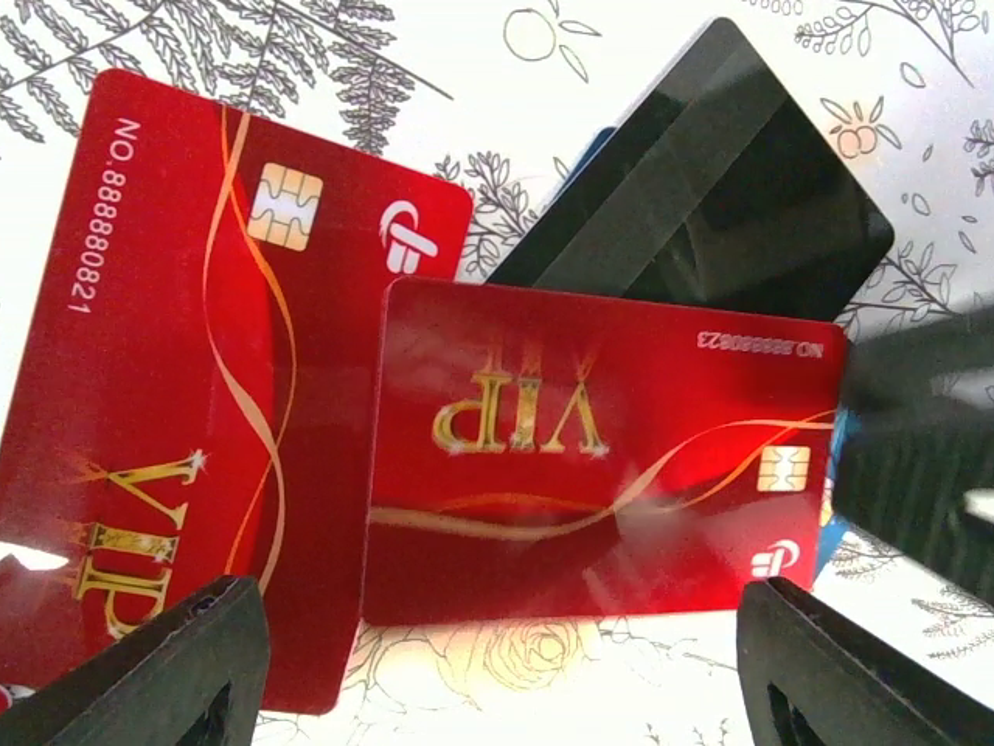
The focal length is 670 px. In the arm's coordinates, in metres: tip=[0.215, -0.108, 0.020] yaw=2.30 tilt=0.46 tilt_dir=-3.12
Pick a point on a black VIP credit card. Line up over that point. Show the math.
Black VIP credit card: at (710, 213)
Spot straight below the gripper: (480, 579)
Offset right in the picture ≈ 0.042 m
Offset up in the picture ≈ 0.059 m
Picture right, in the arm's axes = (cos(yaw), sin(yaw)) = (cos(2.30), sin(2.30)) = (-0.666, 0.746)
Picture up, in the arm's axes = (-sin(yaw), cos(yaw)) = (-0.746, -0.666)
Move = offset right × picture right + offset up × picture up = 0.042 × (-0.666, 0.746) + 0.059 × (-0.746, -0.666) = (-0.072, -0.008) m
Goal = tip + move = (0.215, -0.108) + (-0.072, -0.008) = (0.143, -0.116) m
Distance to move = √((-0.072)² + (-0.008)²) = 0.072 m
Already lined up (within 0.02 m)? 0.072 ≥ 0.02, so no
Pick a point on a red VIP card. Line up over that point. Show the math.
Red VIP card: at (185, 465)
Spot straight below the gripper: (480, 579)
Offset right in the picture ≈ -0.042 m
Offset up in the picture ≈ 0.022 m
Picture right, in the arm's axes = (cos(yaw), sin(yaw)) = (cos(2.30), sin(2.30)) = (-0.666, 0.746)
Picture up, in the arm's axes = (-sin(yaw), cos(yaw)) = (-0.746, -0.666)
Move = offset right × picture right + offset up × picture up = -0.042 × (-0.666, 0.746) + 0.022 × (-0.746, -0.666) = (0.012, -0.046) m
Goal = tip + move = (0.215, -0.108) + (0.012, -0.046) = (0.227, -0.154) m
Distance to move = √(0.012² + (-0.046)²) = 0.048 m
Already lined up (within 0.02 m)? 0.048 ≥ 0.02, so no
